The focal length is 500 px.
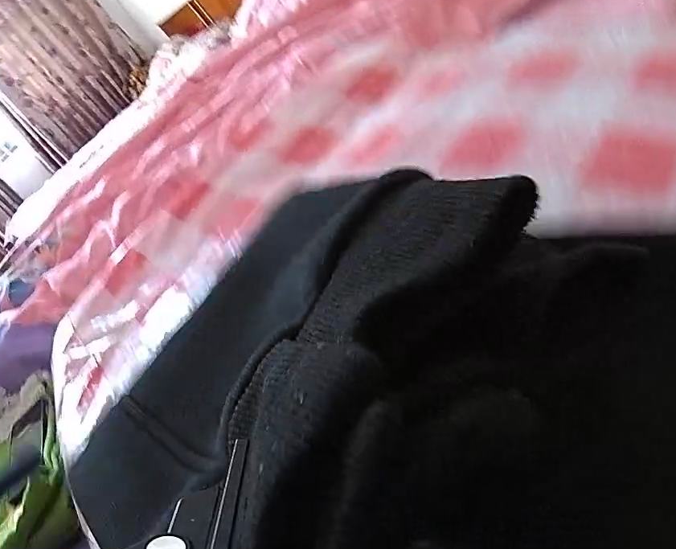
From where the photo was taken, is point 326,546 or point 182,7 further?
point 182,7

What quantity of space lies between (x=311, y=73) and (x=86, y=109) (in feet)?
11.531

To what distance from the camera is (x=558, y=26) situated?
407mm

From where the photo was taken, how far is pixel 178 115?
3.743ft

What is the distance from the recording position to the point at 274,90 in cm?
74.6

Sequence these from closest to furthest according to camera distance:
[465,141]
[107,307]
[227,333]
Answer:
[227,333] < [465,141] < [107,307]

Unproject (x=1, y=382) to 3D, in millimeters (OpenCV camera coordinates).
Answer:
(-528, 157, 638)

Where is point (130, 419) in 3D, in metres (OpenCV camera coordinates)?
(-0.098, 0.067, 0.214)

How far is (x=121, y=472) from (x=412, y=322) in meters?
0.158

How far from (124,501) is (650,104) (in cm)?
37.7

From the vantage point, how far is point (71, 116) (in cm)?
338.7

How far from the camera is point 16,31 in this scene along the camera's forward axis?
3003 mm

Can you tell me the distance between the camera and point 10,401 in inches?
24.81

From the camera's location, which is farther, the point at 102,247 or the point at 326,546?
the point at 102,247

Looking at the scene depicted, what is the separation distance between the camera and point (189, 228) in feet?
1.676

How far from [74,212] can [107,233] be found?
0.771 ft

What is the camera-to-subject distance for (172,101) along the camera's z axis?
120.0 cm

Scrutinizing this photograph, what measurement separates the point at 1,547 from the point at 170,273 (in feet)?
1.168

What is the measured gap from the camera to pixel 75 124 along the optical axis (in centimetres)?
342.2

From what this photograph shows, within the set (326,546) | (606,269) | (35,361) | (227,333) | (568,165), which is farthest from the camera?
(35,361)

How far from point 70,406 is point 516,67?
0.514 m

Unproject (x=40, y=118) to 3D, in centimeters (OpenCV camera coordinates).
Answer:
(-227.0, -130.1, 325.7)
